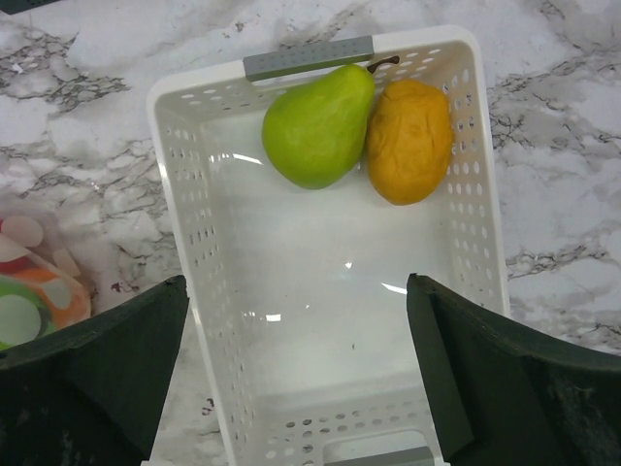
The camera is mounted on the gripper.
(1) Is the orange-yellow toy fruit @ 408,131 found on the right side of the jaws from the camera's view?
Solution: yes
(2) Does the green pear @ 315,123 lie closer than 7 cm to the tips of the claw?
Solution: no
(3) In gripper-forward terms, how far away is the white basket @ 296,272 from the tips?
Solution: Approx. 0.109 m.
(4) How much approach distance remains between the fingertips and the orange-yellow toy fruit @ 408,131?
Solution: That'd be 0.140 m.
